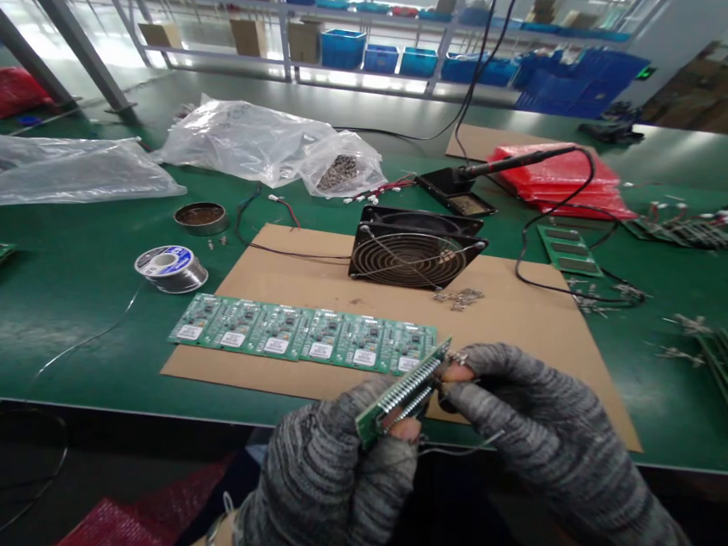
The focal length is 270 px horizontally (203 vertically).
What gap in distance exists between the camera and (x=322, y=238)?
0.382m

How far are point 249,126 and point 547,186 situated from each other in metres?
0.514

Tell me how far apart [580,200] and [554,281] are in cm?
25.3

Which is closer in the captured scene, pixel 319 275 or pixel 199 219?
pixel 319 275

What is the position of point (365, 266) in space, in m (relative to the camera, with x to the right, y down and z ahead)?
(0.001, -0.011, 0.301)

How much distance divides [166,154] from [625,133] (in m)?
1.208

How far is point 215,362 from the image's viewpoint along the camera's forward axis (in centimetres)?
25.6

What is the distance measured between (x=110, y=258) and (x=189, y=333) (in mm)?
197

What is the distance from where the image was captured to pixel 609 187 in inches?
19.32

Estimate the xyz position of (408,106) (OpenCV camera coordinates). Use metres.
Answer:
(0.743, -3.754, 4.370)

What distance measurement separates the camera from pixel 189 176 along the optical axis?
50.0cm

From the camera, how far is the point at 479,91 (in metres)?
4.140

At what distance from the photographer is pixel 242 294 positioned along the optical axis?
30.3 cm

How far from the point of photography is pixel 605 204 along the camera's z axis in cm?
48.8

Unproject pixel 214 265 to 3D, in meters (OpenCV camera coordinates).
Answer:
(-0.195, -0.014, 0.337)

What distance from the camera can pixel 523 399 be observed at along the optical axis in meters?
0.153

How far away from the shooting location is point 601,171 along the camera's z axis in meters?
0.499

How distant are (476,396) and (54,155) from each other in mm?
706

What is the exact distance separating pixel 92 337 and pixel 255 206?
0.299 m
